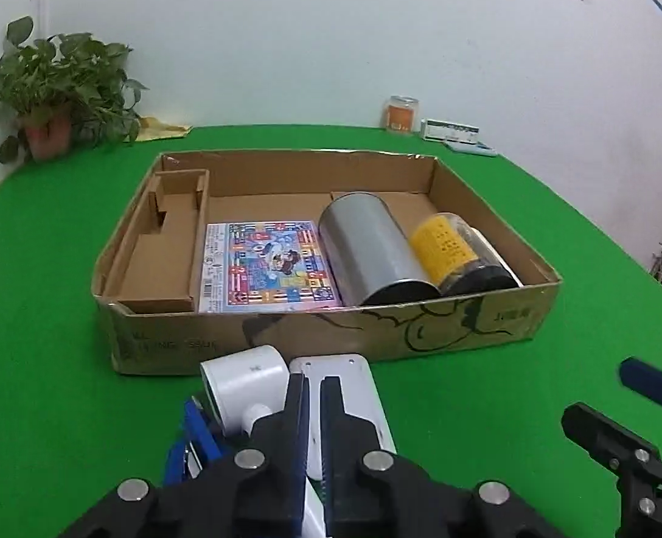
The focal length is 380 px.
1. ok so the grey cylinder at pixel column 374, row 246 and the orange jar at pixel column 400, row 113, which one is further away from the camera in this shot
orange jar
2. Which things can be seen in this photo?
Cardboard box, grey cylinder, yellow-labelled jar, colourful flat pack, potted plant, white objects, black gripper
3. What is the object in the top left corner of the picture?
It is a leafy green plant in a pot.
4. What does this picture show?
A black gripper reaches over a green-covered table with an open cardboard box of items, some white and blue objects in front of it, and a plant behind.
